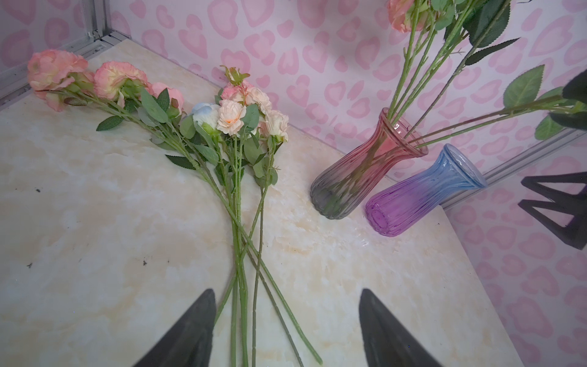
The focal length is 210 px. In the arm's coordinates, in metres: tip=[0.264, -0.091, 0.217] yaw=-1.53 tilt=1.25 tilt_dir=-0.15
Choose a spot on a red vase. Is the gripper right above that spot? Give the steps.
Red vase: pixel (343, 185)
Where the gripper would land: (192, 349)
Error right in the image ≈ 0.196 m
Error up in the image ≈ 0.236 m
Image right, in the arm's axes = (cos(yaw), sin(yaw)) = (cos(-1.53), sin(-1.53)) = (0.041, -0.999)
Image up, in the arm's axes = (-sin(yaw), cos(yaw)) = (0.999, 0.041)
Move = error right × image right + error up × image up = 0.196 × (0.041, -0.999) + 0.236 × (0.999, 0.041) = (0.244, -0.186) m
Target = tip + move = (0.264, -0.091) + (0.244, -0.186) = (0.508, -0.277) m
Length of the move = √(0.244² + (-0.186)²) = 0.307 m
Lined up (within 0.02 m)? 0.307 ≥ 0.02, so no
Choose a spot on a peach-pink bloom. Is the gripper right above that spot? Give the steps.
Peach-pink bloom: pixel (52, 64)
Where the gripper would land: (192, 349)
Error right in the image ≈ -0.264 m
Error up in the image ≈ 0.266 m
Image right, in the arm's axes = (cos(yaw), sin(yaw)) = (cos(-1.53), sin(-1.53)) = (0.041, -0.999)
Image up, in the arm's axes = (-sin(yaw), cos(yaw)) = (0.999, 0.041)
Move = error right × image right + error up × image up = -0.264 × (0.041, -0.999) + 0.266 × (0.999, 0.041) = (0.255, 0.275) m
Target = tip + move = (0.264, -0.091) + (0.255, 0.275) = (0.519, 0.184) m
Length of the move = √(0.255² + 0.275²) = 0.375 m
Lined up (within 0.02 m)? 0.375 ≥ 0.02, so no
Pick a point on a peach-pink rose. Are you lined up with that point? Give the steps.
Peach-pink rose: pixel (115, 72)
Where the gripper would land: (192, 349)
Error right in the image ≈ -0.214 m
Error up in the image ≈ 0.307 m
Image right, in the arm's axes = (cos(yaw), sin(yaw)) = (cos(-1.53), sin(-1.53)) = (0.041, -0.999)
Image up, in the arm's axes = (-sin(yaw), cos(yaw)) = (0.999, 0.041)
Move = error right × image right + error up × image up = -0.214 × (0.041, -0.999) + 0.307 × (0.999, 0.041) = (0.298, 0.226) m
Target = tip + move = (0.264, -0.091) + (0.298, 0.226) = (0.562, 0.135) m
Length of the move = √(0.298² + 0.226²) = 0.374 m
Lined up (within 0.02 m)? 0.374 ≥ 0.02, so no
